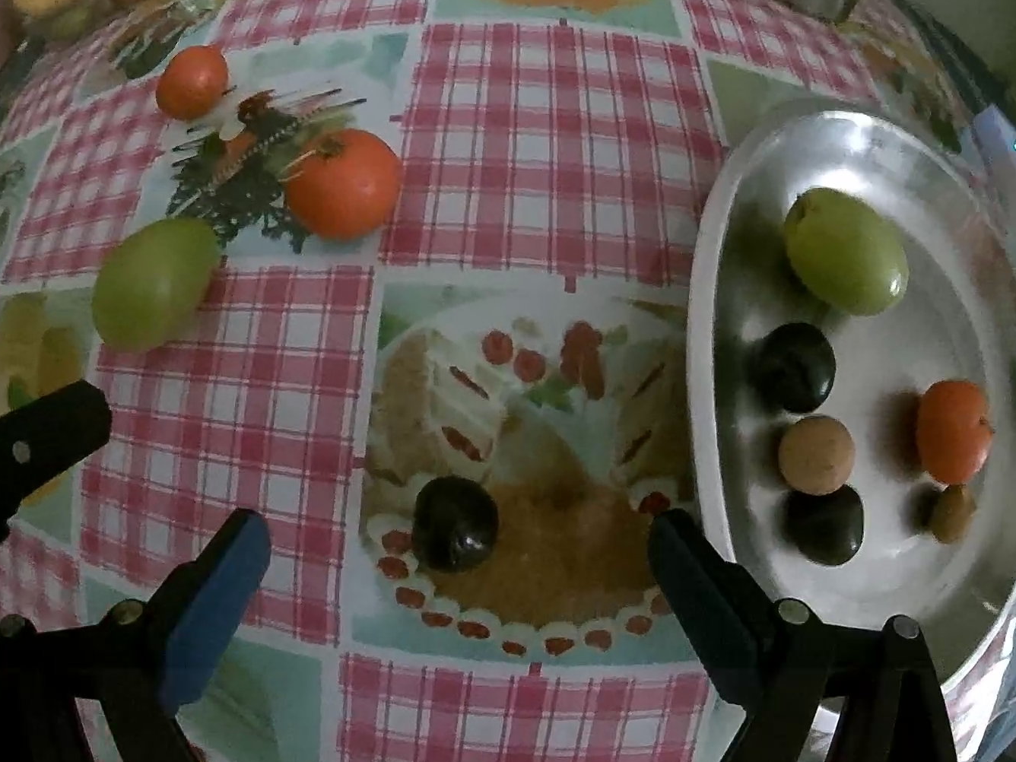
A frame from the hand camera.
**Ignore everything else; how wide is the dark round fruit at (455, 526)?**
2.2 cm

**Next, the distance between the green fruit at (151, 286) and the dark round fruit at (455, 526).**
11.6 cm

